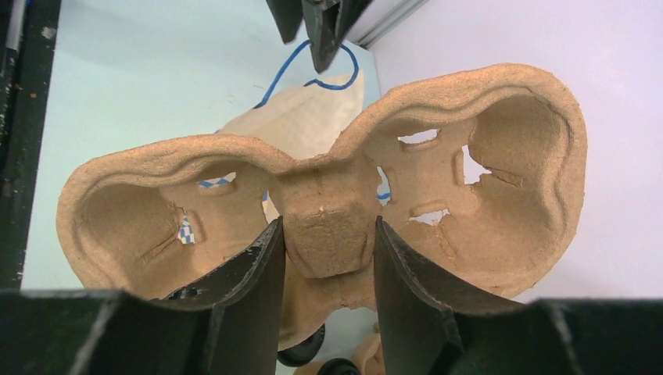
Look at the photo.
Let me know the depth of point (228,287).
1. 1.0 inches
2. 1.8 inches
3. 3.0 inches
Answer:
3
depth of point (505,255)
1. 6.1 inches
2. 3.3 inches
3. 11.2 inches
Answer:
1
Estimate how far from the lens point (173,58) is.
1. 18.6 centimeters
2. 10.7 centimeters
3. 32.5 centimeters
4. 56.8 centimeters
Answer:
4
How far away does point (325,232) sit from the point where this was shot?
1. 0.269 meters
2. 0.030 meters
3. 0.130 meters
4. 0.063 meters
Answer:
3
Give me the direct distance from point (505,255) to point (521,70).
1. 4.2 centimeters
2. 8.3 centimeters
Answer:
2
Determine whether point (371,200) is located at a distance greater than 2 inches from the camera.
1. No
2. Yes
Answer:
2
